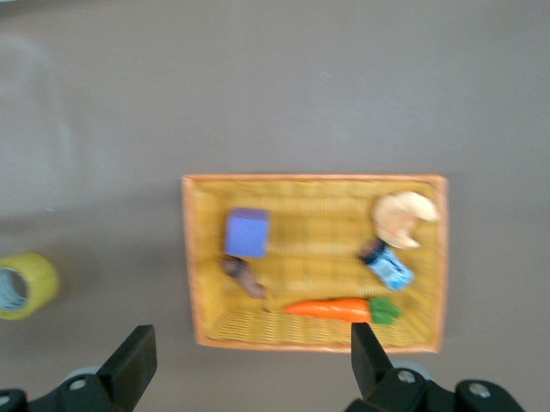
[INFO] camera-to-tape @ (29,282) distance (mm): 565
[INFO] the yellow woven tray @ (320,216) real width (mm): 285
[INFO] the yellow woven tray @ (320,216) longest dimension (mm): 403
